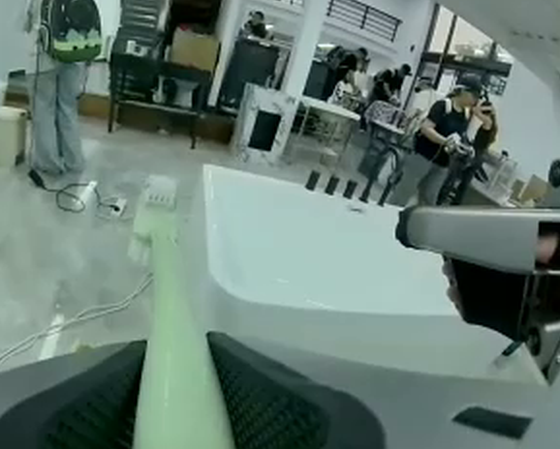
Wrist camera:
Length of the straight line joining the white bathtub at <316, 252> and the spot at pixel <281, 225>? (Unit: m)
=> 0.22
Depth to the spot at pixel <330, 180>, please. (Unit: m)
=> 1.35
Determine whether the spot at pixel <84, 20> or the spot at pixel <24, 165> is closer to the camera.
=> spot at pixel <84, 20>
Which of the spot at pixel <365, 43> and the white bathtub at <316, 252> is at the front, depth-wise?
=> white bathtub at <316, 252>
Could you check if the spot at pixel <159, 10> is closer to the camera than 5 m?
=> yes
